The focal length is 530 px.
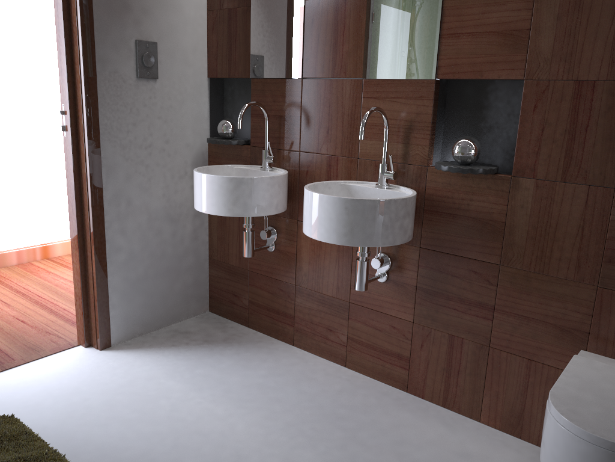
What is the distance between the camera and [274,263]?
2.62 meters

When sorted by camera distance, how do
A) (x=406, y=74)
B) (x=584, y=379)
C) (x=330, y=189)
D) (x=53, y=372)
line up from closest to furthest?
1. (x=584, y=379)
2. (x=406, y=74)
3. (x=330, y=189)
4. (x=53, y=372)

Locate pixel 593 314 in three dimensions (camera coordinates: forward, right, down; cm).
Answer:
(174, 93, 27)

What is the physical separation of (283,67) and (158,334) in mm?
1449

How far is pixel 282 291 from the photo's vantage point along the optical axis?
2.61m

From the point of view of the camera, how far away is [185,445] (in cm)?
185

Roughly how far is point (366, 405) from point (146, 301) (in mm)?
1217

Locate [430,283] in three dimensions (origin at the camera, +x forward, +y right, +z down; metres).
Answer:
(2.09, 0.48, 0.20)

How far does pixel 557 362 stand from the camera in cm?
183

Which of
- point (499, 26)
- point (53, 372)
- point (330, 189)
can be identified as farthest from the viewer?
point (53, 372)

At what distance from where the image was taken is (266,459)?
1795 millimetres

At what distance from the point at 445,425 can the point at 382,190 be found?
3.04 feet

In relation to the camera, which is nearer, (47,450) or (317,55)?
(47,450)

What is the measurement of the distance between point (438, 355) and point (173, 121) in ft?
5.35

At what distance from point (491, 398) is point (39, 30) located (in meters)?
3.50

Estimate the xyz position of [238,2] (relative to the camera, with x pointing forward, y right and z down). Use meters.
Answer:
(2.49, -0.32, -1.07)

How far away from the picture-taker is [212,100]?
2.76 m

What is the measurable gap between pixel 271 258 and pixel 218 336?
19.5 inches

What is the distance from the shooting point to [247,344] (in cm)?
263

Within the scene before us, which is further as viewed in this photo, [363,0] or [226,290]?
[226,290]

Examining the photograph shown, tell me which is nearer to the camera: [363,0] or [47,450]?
[47,450]

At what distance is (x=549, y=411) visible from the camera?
55.0 inches

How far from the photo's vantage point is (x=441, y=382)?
2.13 meters
